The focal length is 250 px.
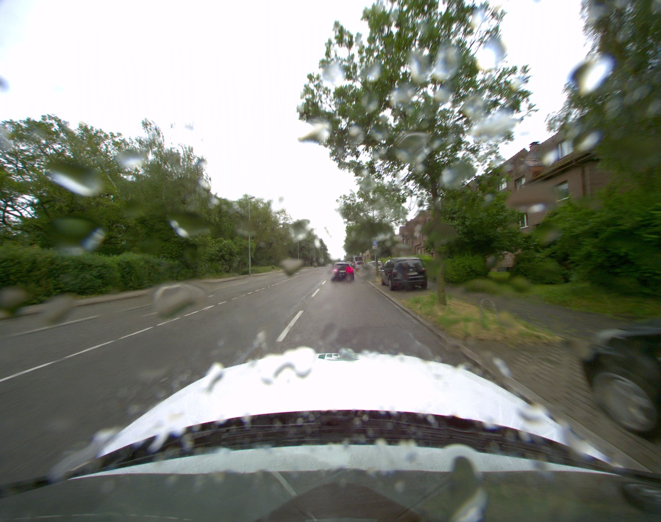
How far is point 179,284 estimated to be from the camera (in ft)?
66.5

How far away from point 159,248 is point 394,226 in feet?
63.7

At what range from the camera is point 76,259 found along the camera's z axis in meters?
12.6

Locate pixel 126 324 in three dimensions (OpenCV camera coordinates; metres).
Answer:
(-5.40, 1.66, 6.38)

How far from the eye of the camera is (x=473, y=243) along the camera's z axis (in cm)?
1291

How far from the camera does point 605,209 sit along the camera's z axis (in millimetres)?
7149

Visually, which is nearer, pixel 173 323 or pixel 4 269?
pixel 173 323

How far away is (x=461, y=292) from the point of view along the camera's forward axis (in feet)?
33.2

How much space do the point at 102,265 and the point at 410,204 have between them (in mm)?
16534

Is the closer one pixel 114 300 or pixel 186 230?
pixel 114 300

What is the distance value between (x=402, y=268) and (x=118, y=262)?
1647 cm

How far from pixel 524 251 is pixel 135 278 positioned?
22.9 metres

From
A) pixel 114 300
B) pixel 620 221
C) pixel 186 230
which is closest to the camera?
pixel 620 221

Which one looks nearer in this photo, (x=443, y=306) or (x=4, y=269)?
(x=443, y=306)

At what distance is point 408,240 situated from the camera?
5141 centimetres

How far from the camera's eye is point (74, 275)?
12334 millimetres

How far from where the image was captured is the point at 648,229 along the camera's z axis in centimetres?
589

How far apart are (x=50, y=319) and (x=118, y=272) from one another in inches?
318

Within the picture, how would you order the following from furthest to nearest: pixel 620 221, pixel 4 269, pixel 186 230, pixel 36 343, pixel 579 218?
pixel 186 230
pixel 4 269
pixel 579 218
pixel 620 221
pixel 36 343

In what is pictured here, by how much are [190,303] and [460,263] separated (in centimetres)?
1225

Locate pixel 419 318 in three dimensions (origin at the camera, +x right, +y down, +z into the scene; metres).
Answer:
(2.28, 1.57, 6.69)

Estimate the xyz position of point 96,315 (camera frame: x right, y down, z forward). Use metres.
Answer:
(-7.84, 1.82, 8.14)

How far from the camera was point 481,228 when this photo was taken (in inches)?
484
